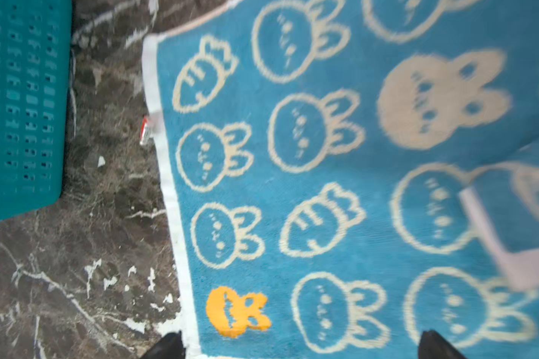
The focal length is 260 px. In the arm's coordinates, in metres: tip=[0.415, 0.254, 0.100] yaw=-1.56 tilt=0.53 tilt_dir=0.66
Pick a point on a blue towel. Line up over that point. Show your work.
Blue towel: pixel (340, 98)
Spot straight below the gripper: (338, 274)
Offset right in the image ~ 0.001 m
Offset up in the image ~ 0.110 m
Image right, in the arm's axes = (cos(yaw), sin(yaw)) = (cos(-1.56), sin(-1.56)) = (0.011, -1.000)
Image up, in the arm's axes = (-sin(yaw), cos(yaw)) = (1.000, 0.011)
Move = offset right * image right + offset up * image up = 0.001 * (0.011, -1.000) + 0.110 * (1.000, 0.011) = (0.110, 0.000) m
New position = tip + move = (0.415, 0.254) + (0.110, 0.000) = (0.525, 0.254) m
Distance to move = sqrt(0.110**2 + 0.000**2) = 0.110 m
Lined up already (within 0.02 m)? 0.110 >= 0.02, so no
